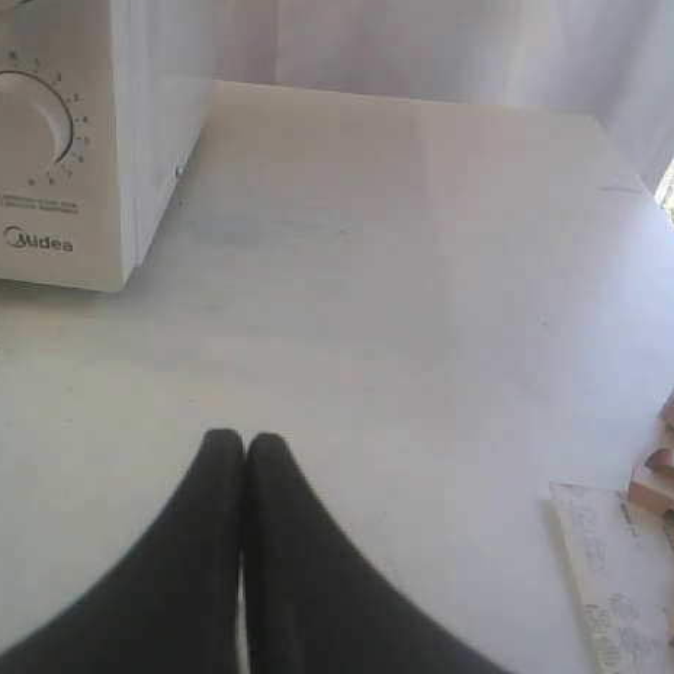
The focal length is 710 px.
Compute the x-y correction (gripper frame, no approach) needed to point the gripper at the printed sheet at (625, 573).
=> It's 147 millimetres right and 125 millimetres down in the gripper's frame.
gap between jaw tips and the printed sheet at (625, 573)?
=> About 226 millimetres from the printed sheet at (625, 573).
